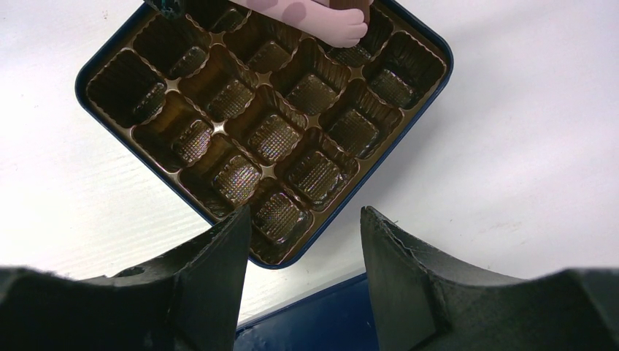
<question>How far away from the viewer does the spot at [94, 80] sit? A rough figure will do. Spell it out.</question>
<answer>Twenty-one centimetres</answer>
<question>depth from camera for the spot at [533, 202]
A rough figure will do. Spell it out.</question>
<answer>Twenty-four centimetres</answer>
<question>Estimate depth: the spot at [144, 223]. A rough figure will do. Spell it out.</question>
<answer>Twenty-five centimetres</answer>
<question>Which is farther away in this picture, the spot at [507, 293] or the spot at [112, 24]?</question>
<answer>The spot at [112, 24]</answer>
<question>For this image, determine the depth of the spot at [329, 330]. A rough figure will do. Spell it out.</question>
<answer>Twenty-three centimetres</answer>
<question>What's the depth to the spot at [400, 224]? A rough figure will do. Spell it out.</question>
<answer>Twenty-four centimetres</answer>
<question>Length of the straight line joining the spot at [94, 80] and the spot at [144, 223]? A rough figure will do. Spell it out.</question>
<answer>Eleven centimetres</answer>
